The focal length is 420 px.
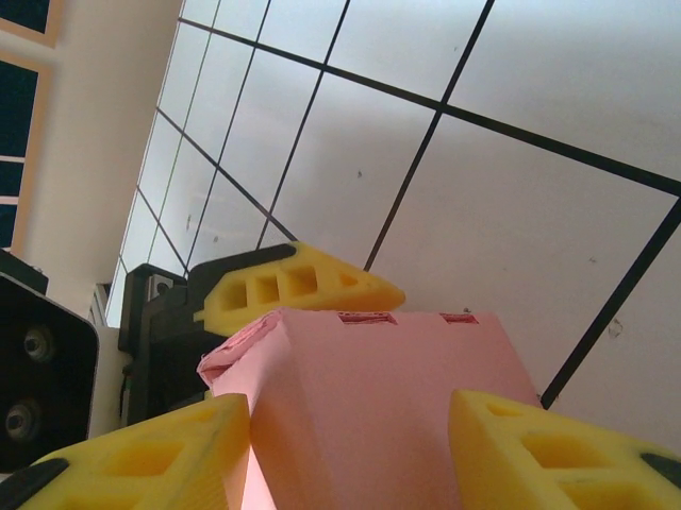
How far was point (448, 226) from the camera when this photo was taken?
178 millimetres

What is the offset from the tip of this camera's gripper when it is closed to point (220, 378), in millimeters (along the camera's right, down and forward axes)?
(-34, -2, 20)

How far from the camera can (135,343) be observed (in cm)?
15.2

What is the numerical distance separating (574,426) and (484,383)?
51mm

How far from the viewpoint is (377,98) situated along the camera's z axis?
0.217 m

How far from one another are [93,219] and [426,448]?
2.010ft

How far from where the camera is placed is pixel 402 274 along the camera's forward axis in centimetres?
19.5

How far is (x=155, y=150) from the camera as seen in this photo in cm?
47.9

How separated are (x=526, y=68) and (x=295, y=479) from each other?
16.0 cm

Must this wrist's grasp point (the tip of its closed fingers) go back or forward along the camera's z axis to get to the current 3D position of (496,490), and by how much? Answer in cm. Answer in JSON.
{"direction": "back", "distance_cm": 2.6}

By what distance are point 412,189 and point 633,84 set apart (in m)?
0.090

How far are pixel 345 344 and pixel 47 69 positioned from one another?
0.560 meters

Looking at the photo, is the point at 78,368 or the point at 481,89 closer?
the point at 78,368

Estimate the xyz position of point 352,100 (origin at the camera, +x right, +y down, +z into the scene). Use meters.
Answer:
(0.007, -0.088, 0.231)

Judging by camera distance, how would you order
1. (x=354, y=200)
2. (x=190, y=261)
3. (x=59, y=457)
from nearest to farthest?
(x=59, y=457) → (x=354, y=200) → (x=190, y=261)

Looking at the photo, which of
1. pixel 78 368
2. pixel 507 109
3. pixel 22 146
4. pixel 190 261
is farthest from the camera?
pixel 22 146

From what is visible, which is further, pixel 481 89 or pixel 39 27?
pixel 39 27

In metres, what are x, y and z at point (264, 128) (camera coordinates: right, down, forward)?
(-0.054, -0.094, 0.301)

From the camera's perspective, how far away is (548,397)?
0.143 m

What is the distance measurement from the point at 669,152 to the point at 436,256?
3.41 inches

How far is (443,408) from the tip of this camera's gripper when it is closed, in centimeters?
2.5

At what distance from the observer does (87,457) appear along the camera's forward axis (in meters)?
0.065

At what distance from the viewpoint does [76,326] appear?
0.120 meters

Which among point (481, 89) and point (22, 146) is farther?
point (22, 146)

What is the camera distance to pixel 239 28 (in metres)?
0.345

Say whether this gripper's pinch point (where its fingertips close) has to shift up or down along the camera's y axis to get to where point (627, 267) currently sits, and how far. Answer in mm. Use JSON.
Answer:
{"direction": "up", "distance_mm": 32}

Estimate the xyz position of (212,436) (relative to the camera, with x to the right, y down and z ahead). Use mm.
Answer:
(-22, 30, 72)
